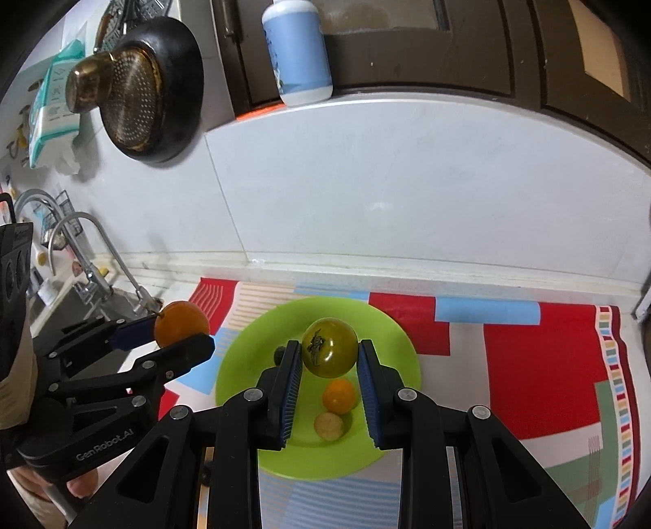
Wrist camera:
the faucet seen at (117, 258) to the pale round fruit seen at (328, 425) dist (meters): 0.419
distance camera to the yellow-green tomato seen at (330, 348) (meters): 0.106
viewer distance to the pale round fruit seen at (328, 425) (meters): 0.192
